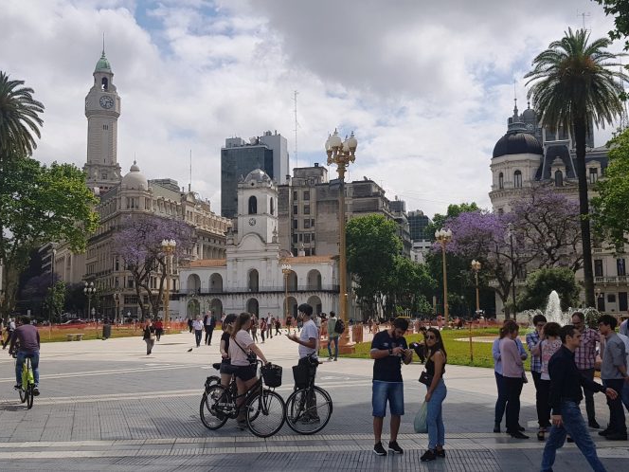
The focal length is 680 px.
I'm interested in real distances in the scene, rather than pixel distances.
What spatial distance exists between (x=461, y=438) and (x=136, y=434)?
4.78 m

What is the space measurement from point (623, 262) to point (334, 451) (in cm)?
7202

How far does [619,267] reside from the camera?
238ft

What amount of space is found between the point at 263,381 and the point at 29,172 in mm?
51040

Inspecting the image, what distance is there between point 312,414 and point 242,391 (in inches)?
44.3

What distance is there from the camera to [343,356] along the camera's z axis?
24.9m

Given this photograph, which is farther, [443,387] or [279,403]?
[279,403]

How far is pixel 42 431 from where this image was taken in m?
10.5

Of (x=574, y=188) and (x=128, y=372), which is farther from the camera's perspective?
(x=574, y=188)

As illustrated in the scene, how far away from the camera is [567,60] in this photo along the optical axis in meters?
32.0

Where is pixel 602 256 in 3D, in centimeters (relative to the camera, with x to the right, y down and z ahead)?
(3144, 222, 7267)

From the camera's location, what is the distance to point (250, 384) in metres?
10.4

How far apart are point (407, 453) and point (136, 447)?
12.0ft

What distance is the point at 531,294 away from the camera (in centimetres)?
4693

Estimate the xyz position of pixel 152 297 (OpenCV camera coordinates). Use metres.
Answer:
(-18.58, 7.05, 79.17)

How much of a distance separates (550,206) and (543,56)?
72.1ft

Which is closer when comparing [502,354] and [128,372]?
[502,354]

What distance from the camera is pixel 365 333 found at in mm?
50945

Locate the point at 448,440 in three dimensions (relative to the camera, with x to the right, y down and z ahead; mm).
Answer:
(1900, 2889, 9530)

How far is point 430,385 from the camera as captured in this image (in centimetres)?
837

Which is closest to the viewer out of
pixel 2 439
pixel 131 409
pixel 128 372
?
pixel 2 439

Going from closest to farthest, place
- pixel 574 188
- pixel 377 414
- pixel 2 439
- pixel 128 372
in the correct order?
pixel 377 414, pixel 2 439, pixel 128 372, pixel 574 188

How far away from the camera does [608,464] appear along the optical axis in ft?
26.2
